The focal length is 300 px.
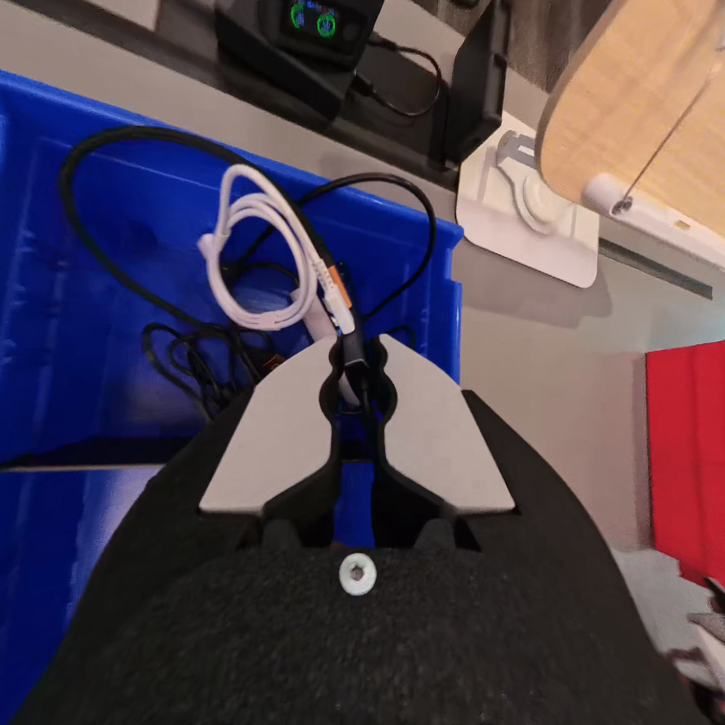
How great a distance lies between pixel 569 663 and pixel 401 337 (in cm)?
18.6

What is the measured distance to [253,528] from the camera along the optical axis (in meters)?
0.060

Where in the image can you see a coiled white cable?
[259, 251]

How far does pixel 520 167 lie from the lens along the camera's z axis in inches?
13.57

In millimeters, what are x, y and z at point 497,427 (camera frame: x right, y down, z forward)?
(36, 17, 81)

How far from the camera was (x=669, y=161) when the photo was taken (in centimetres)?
19.7

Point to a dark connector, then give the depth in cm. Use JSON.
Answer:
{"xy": [353, 353], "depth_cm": 11.8}

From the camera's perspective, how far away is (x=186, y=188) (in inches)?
6.14

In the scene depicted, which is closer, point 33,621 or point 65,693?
point 65,693

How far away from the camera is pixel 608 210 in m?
0.199

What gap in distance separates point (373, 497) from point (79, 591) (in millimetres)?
189

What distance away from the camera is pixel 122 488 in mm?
194

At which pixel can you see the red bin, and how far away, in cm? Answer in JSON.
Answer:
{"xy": [686, 451], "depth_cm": 37.9}

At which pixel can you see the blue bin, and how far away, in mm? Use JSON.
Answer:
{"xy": [78, 313], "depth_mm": 166}

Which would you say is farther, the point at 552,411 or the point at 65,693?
the point at 552,411

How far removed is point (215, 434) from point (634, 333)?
0.546 m

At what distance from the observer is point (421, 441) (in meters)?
0.077

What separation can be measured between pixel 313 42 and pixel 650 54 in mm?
206

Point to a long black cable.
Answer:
(118, 135)

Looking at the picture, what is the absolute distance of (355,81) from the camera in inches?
10.28

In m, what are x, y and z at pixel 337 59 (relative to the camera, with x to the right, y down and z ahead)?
(-0.019, -0.232, 0.233)
